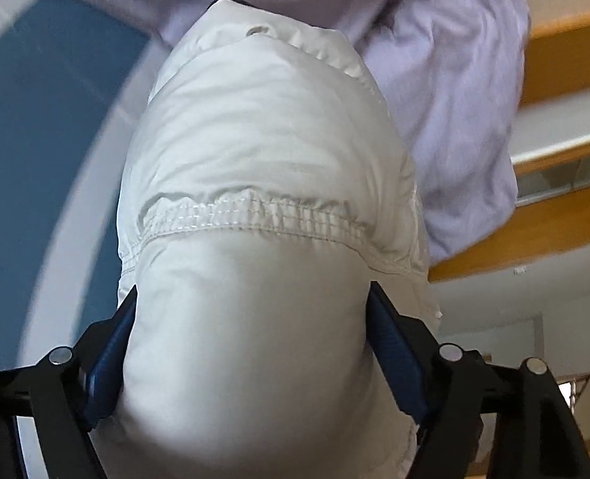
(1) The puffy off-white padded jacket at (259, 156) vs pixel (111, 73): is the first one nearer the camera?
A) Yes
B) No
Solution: A
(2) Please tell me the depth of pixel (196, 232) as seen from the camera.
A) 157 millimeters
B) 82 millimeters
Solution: B
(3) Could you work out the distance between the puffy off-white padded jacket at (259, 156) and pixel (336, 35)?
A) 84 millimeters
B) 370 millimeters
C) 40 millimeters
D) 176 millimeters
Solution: A
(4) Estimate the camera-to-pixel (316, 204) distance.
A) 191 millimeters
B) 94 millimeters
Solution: B
